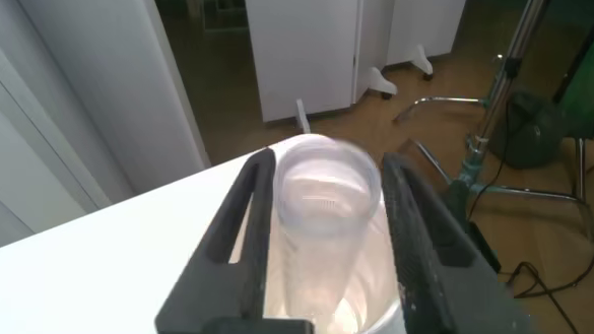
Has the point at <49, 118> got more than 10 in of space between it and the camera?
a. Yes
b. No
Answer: a
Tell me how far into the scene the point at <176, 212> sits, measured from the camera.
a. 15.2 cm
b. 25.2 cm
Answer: b
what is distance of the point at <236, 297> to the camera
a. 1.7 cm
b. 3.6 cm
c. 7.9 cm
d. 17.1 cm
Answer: c
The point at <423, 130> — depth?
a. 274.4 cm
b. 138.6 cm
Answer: b
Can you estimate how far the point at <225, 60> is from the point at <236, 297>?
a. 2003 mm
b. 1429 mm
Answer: a
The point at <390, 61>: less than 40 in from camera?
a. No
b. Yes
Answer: a
